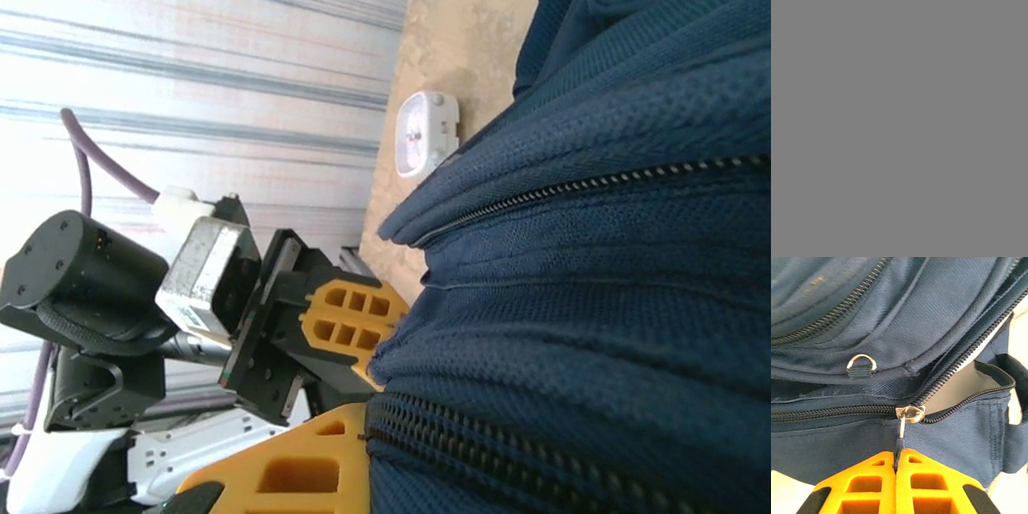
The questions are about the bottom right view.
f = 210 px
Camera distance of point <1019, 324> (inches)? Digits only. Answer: 24.6
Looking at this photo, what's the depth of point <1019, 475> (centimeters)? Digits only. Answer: 39.0
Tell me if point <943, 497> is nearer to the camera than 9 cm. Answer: yes
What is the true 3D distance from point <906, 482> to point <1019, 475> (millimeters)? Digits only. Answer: 415
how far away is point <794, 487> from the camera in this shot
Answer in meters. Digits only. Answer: 0.218
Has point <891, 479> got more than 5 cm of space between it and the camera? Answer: yes
